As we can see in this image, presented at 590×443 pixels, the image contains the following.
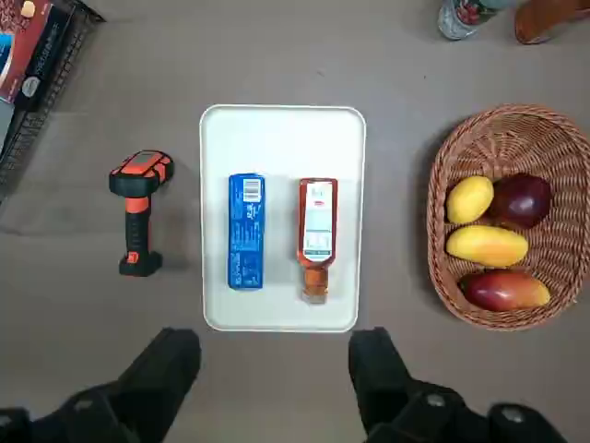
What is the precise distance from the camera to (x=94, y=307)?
2.040 feet

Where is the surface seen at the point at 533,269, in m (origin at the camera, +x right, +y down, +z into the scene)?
(0.391, 0.074, 0.588)

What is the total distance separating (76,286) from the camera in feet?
2.024

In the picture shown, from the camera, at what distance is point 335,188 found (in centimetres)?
53.1

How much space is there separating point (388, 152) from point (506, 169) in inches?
7.57

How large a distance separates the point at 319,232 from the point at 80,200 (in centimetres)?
40.6

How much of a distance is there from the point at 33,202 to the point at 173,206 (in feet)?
0.787

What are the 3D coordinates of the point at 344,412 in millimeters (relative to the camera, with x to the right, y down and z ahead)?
(84, 339, 644)

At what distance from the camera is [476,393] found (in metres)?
0.637

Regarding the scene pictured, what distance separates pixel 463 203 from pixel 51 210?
670 millimetres

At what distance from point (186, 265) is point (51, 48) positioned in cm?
38.5

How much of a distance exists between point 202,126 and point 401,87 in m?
0.324

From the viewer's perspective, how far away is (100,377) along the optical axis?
640 mm

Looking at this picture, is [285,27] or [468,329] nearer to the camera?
[285,27]

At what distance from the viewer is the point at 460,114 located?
0.568 meters

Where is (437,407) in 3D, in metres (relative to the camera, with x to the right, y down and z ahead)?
(0.035, 0.046, 0.089)

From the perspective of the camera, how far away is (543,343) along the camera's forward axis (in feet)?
2.041

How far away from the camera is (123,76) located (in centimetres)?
56.5

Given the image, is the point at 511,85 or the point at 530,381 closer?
the point at 511,85

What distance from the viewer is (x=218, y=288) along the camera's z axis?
2.010ft

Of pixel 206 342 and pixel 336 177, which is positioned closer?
pixel 336 177
